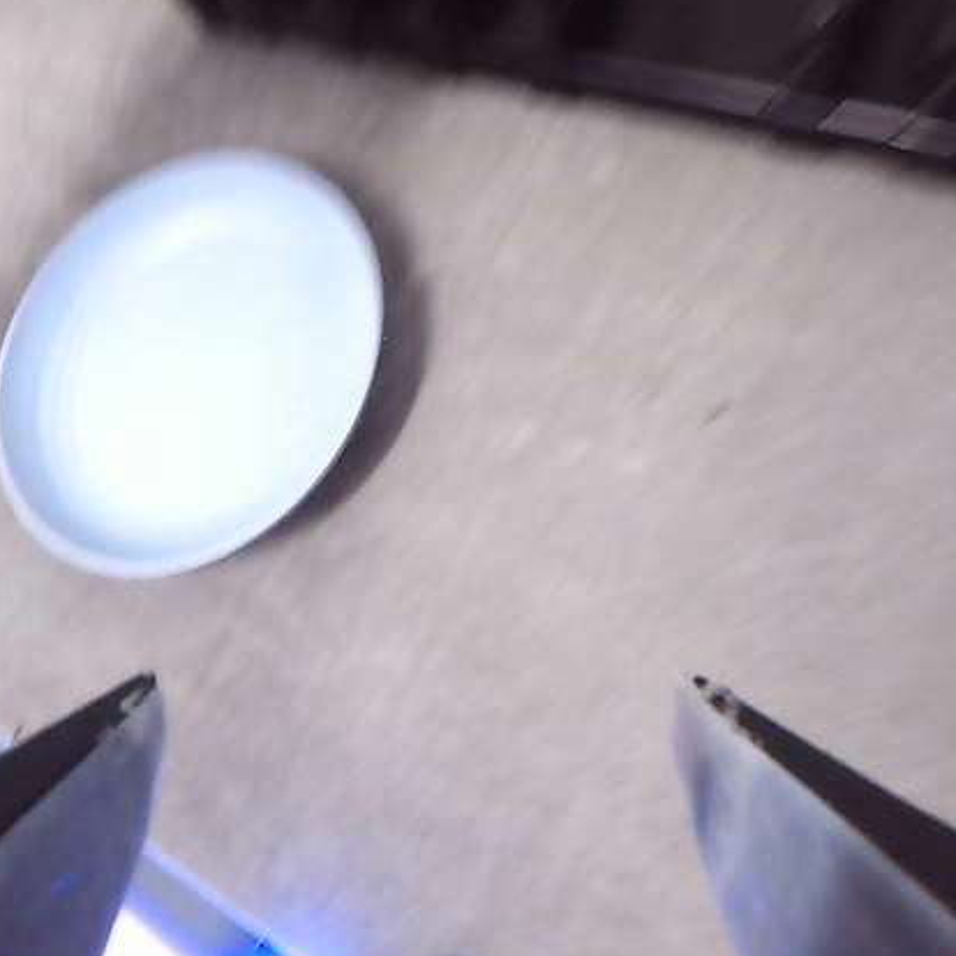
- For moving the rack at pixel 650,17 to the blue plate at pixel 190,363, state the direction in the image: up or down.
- Down.
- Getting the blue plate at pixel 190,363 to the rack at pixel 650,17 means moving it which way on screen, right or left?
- Right.
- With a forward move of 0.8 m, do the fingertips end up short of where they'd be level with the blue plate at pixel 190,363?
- No.
